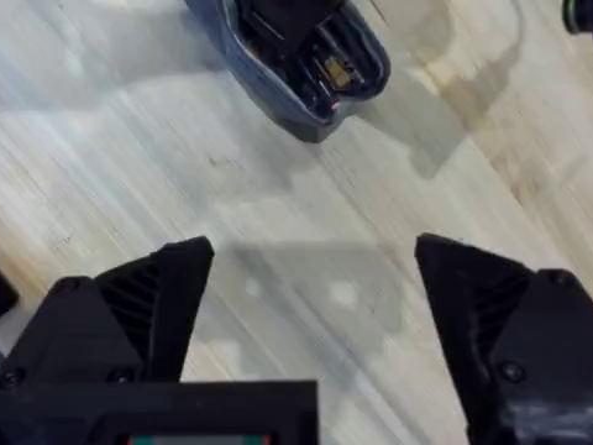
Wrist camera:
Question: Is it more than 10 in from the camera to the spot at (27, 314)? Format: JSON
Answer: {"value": true}

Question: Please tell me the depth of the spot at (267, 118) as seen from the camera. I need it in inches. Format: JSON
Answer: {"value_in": 16.2}

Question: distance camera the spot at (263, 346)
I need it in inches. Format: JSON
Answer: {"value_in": 16.4}

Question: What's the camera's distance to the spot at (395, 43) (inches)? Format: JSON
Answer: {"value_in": 16.7}

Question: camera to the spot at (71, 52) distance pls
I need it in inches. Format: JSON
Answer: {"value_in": 15.4}

